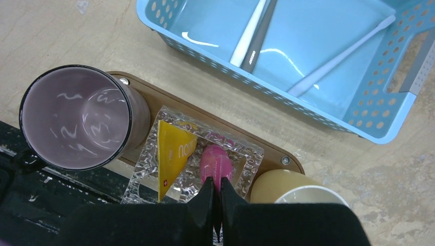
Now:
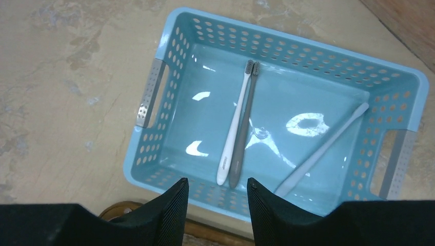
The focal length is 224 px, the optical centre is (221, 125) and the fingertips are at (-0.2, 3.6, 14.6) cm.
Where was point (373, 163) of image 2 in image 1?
[393, 69]
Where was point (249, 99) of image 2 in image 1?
[271, 3]
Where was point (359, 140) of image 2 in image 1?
[378, 54]
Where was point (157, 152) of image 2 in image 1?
[168, 22]
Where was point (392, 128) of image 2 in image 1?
[422, 31]
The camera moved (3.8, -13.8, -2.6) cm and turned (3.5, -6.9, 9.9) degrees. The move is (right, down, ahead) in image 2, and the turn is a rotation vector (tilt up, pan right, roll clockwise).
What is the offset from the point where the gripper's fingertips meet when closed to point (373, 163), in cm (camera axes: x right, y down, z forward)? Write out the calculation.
Same point in image 1: (393, 69)
Lens distortion: small
With the camera's turn undone = (393, 69) rotated by (-3.5, 6.9, -9.9) degrees = (424, 45)
Shift in y = 45 - 163 = -118 px
Pixels from centre = 45 - 125 = -80 px
Depth = (focal length · move down - pixels from centre · move ahead) / shift = (224 · (-13.8) - (-80) · (-2.6)) / (-118) = (-3091.2 - 208) / (-118) = -3299.2 / (-118) = 28.0 cm
Right of the camera ≈ 19.3 cm
Down from the camera ≈ 4.8 cm
From the fingertips = (right, down, depth) - fingertips = (19.3, 4.8, 28.0) - (-0.2, 3.6, 14.6) = (19.5, 1.2, 13.4) cm
Would the fingertips close on that exact spot? no
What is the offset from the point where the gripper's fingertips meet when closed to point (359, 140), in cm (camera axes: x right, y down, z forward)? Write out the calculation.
Same point in image 1: (378, 54)
Lens distortion: small
With the camera's turn undone = (378, 54) rotated by (-3.5, 6.9, -9.9) degrees = (403, 33)
Shift in y = 33 - 140 = -107 px
Pixels from centre = 33 - 125 = -92 px
Depth = (focal length · move down - pixels from centre · move ahead) / shift = (224 · (-13.8) - (-92) · (-2.6)) / (-107) = (-3091.2 - 239.2) / (-107) = -3330.4 / (-107) = 31.1 cm
Right of the camera ≈ 19.5 cm
Down from the camera ≈ 2.1 cm
From the fingertips = (right, down, depth) - fingertips = (19.5, 2.1, 31.1) - (-0.2, 3.6, 14.6) = (19.7, -1.5, 16.5) cm
Would the fingertips close on that exact spot? no
